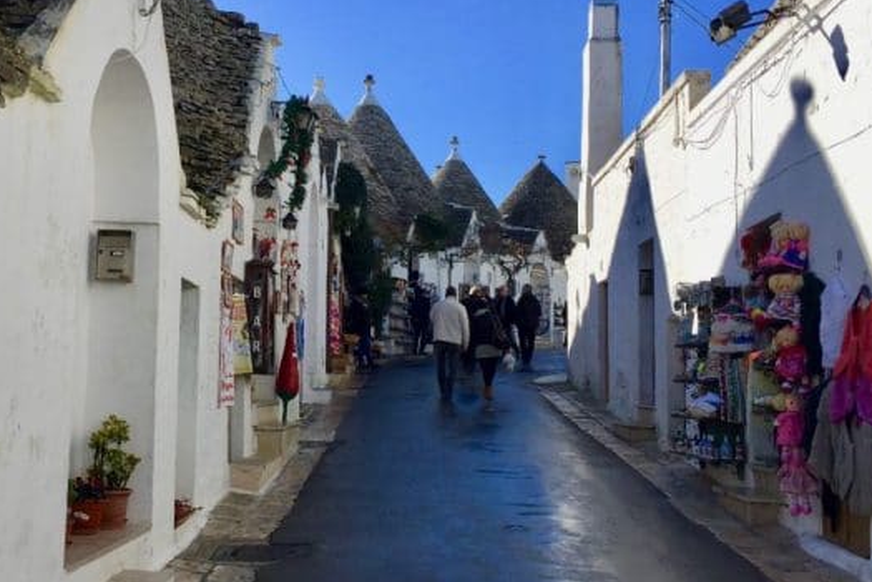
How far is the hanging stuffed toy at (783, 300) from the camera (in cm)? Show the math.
Opposite edges: (783, 273), (783, 321)
Physical size ≈ 36.2 cm
Size in pixels = 321 − 273 = 48 px
Focal length ≈ 1070 px
Depth = focal length × physical size / size in pixels = 1070 × 36.2 / 48 = 807.0 cm
